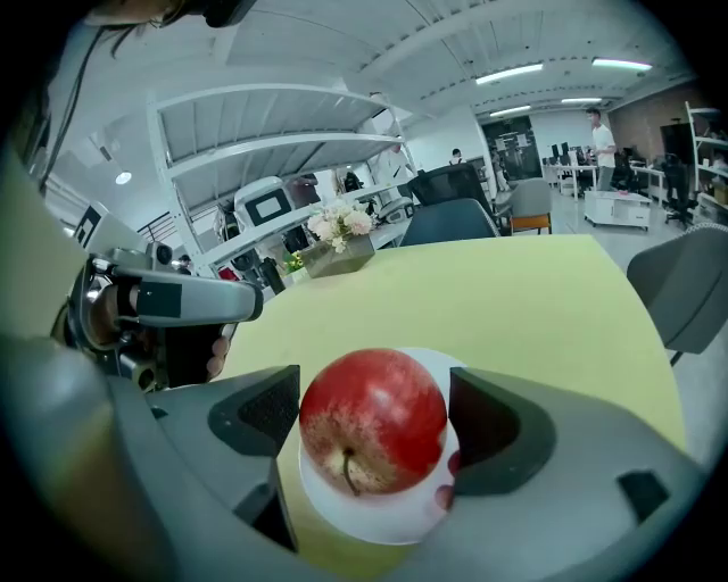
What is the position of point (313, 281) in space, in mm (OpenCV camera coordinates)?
(-173, -15, 532)

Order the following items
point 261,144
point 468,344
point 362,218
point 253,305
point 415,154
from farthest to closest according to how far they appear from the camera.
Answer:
1. point 415,154
2. point 261,144
3. point 362,218
4. point 468,344
5. point 253,305

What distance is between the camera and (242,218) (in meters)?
0.772

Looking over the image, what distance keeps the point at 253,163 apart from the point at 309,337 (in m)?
1.156

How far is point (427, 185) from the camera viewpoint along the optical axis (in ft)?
3.126

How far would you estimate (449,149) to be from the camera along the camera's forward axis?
3799 millimetres

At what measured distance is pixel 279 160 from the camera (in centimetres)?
96.2

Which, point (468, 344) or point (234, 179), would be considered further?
point (234, 179)

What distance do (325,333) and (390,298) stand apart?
0.122 metres

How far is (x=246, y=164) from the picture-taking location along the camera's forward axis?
75.7 cm

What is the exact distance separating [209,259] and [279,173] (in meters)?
1.032

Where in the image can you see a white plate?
(387, 517)

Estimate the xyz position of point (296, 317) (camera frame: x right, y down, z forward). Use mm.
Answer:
(-154, 68, 351)

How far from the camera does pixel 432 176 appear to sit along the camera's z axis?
2.835 feet

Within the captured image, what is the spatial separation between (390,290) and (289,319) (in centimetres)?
22.7

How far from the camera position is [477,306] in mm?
197

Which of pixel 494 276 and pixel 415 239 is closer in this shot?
pixel 494 276

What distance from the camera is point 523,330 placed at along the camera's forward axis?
13.9 centimetres

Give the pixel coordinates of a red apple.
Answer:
[373, 423]
